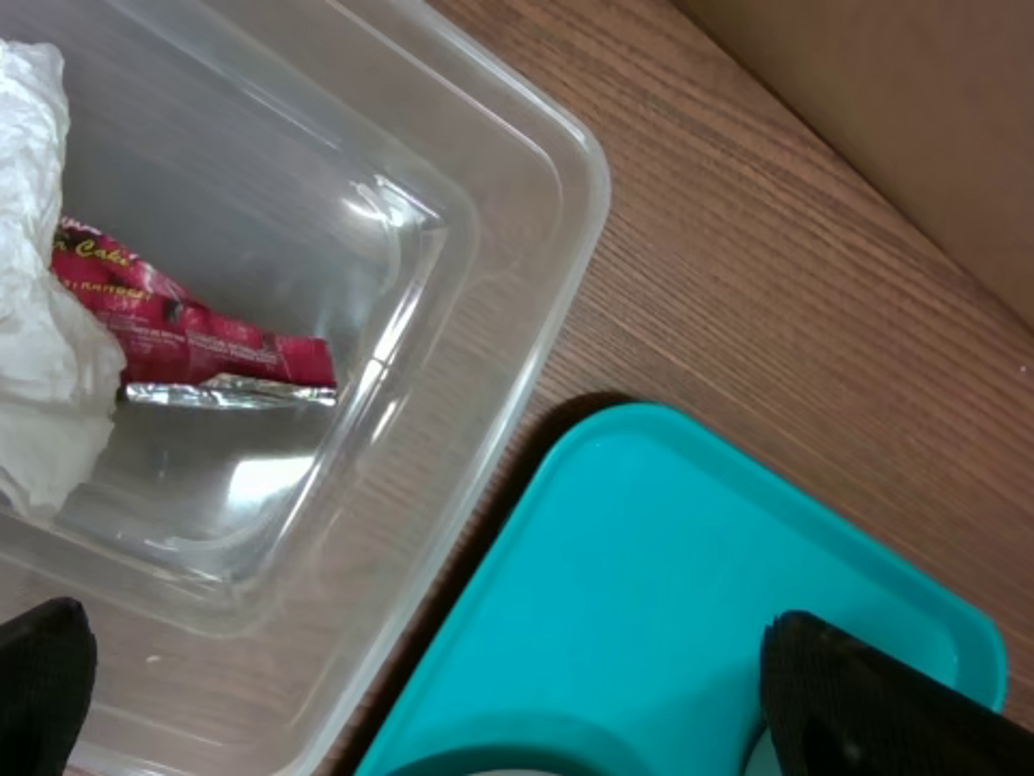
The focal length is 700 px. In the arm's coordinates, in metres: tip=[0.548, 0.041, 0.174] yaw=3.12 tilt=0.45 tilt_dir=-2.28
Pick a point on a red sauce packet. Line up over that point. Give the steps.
Red sauce packet: pixel (205, 363)
Where the gripper would land: (291, 429)
Error right in the image ≈ -0.030 m
Error up in the image ≈ 0.027 m
Image right, in the arm's axes = (cos(yaw), sin(yaw)) = (cos(3.12), sin(3.12)) = (-1.000, 0.022)
Image up, in the arm's axes = (-sin(yaw), cos(yaw)) = (-0.022, -1.000)
Move = error right × image right + error up × image up = -0.030 × (-1.000, 0.022) + 0.027 × (-0.022, -1.000) = (0.029, -0.028) m
New position = tip + move = (0.548, 0.041) + (0.029, -0.028) = (0.577, 0.013) m
Length of the move = √(0.029² + (-0.028)²) = 0.040 m
Already lined up (within 0.02 m)? 0.040 ≥ 0.02, so no
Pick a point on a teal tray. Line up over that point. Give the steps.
Teal tray: pixel (584, 677)
Where the gripper would land: (291, 429)
Error right in the image ≈ 0.127 m
Error up in the image ≈ -0.116 m
Image right, in the arm's axes = (cos(yaw), sin(yaw)) = (cos(3.12), sin(3.12)) = (-1.000, 0.022)
Image up, in the arm's axes = (-sin(yaw), cos(yaw)) = (-0.022, -1.000)
Move = error right × image right + error up × image up = 0.127 × (-1.000, 0.022) + (-0.116) × (-0.022, -1.000) = (-0.124, 0.119) m
New position = tip + move = (0.548, 0.041) + (-0.124, 0.119) = (0.424, 0.160) m
Length of the move = √((-0.124)² + 0.119²) = 0.172 m
Already lined up (within 0.02 m)? 0.172 ≥ 0.02, so no
